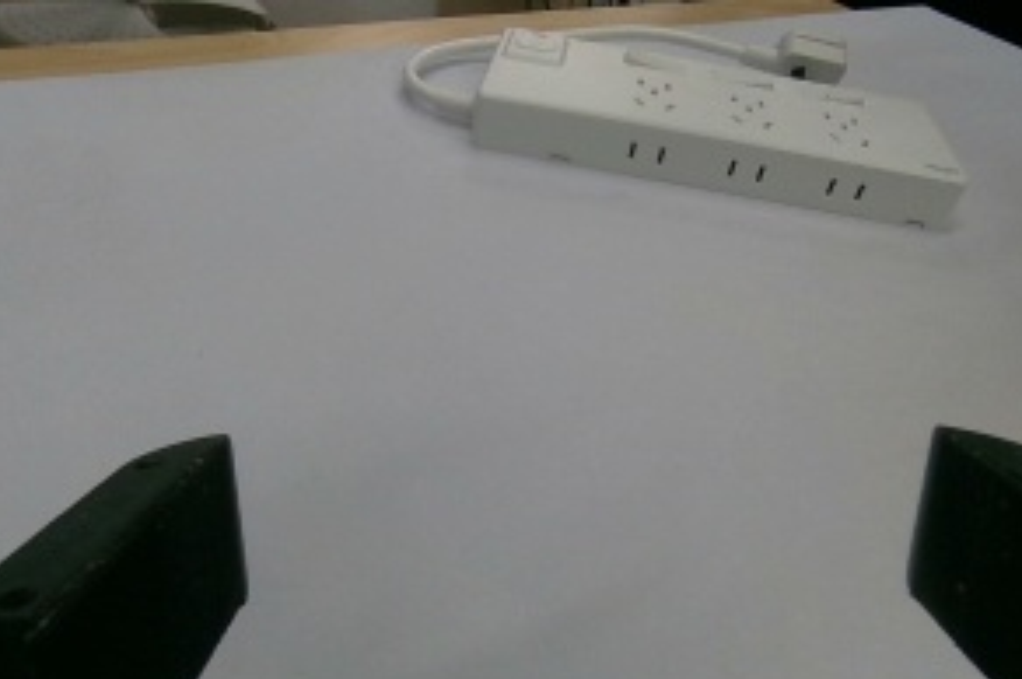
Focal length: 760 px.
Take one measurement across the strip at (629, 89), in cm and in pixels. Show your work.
Real span ~ 25.9 cm
Opposite edges: (427, 52), (950, 148)
Span in pixels = sqrt((950 - 427)**2 + (148 - 52)**2) = 532 px
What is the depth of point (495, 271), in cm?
27.9
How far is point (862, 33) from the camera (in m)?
0.54
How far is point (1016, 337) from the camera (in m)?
0.29
